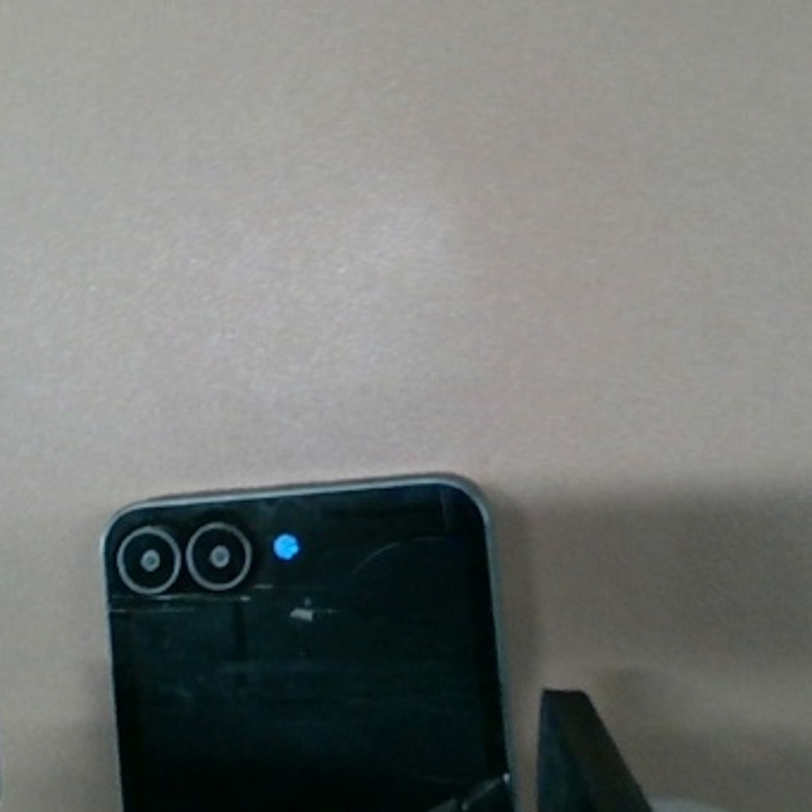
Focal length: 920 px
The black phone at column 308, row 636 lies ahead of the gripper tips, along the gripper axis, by 0.01 m.
